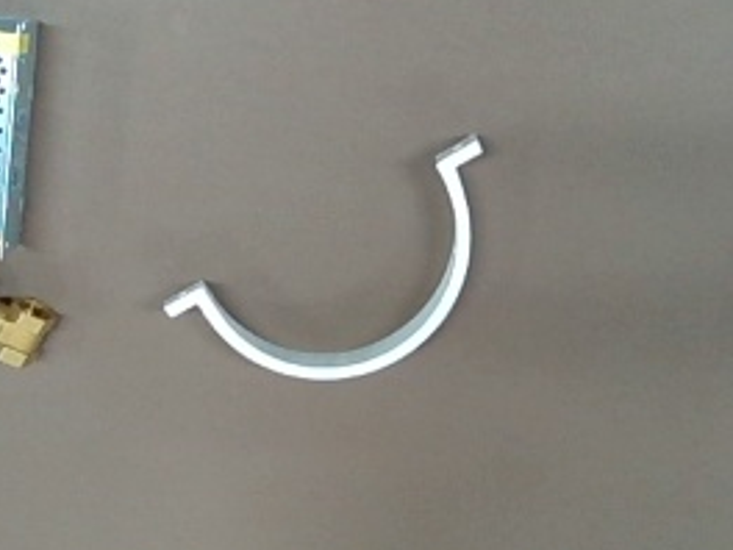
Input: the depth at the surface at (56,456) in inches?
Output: around 25.6 inches
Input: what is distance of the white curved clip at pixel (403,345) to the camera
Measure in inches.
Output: around 24.1 inches
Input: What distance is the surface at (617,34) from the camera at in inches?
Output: around 23.4 inches
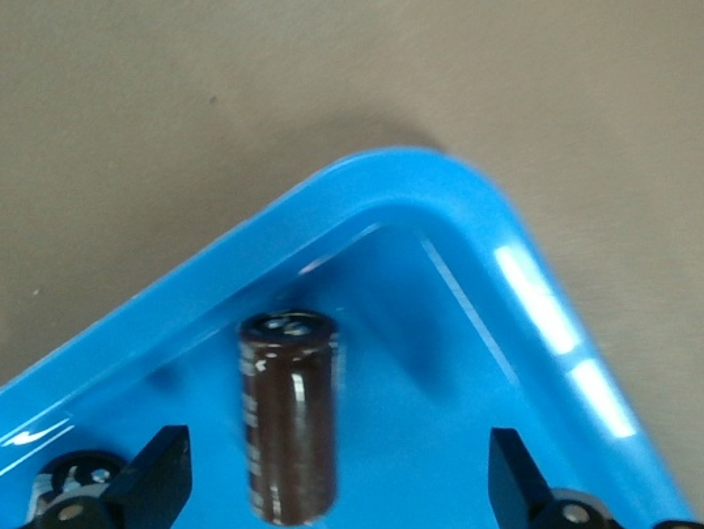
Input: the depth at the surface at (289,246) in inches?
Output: around 5.1 inches
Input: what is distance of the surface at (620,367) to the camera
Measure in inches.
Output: around 6.5 inches
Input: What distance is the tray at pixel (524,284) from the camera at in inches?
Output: around 5.1 inches
